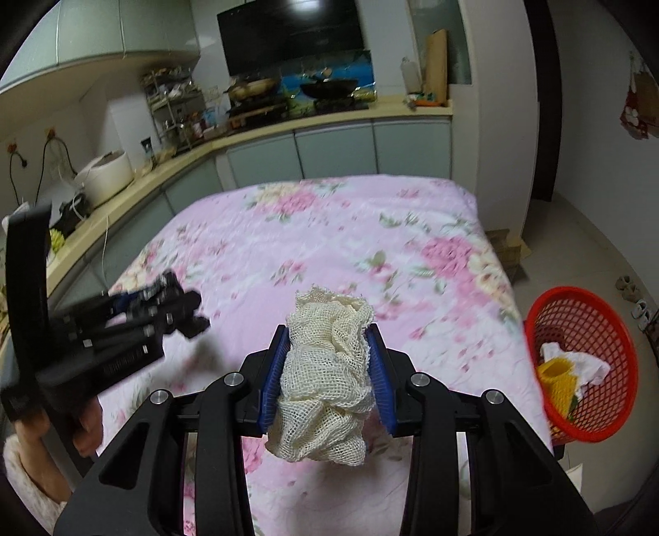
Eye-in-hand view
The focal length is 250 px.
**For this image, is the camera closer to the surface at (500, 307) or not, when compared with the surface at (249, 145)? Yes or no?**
yes

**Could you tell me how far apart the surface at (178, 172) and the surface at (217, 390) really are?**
108 centimetres

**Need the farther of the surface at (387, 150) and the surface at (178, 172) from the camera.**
the surface at (387, 150)

